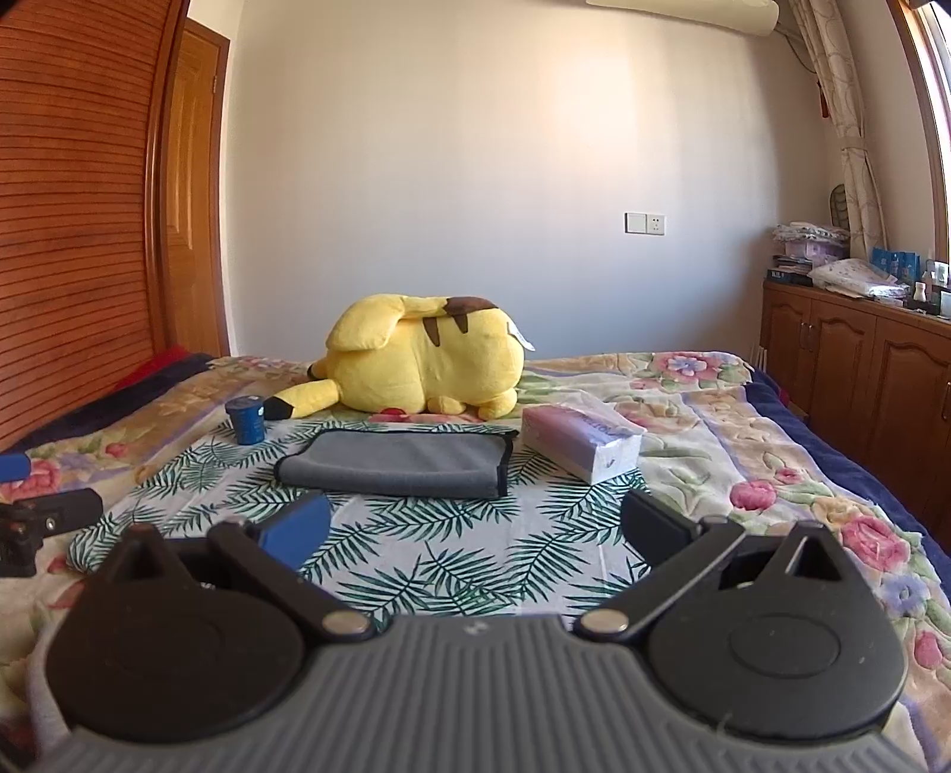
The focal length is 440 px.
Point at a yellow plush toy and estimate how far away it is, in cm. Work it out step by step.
Location: (414, 355)
Edges: (399, 295), (399, 408)
Apparent size = 408 − 295 = 113 px
Real size ≈ 20.7 cm
Depth = focal length × real size ÷ apparent size = 440 × 20.7 ÷ 113 = 80.6 cm
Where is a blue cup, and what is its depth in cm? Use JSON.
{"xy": [245, 411], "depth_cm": 59.2}
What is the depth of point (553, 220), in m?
1.60
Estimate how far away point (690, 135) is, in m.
1.42
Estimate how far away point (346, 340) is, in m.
0.74
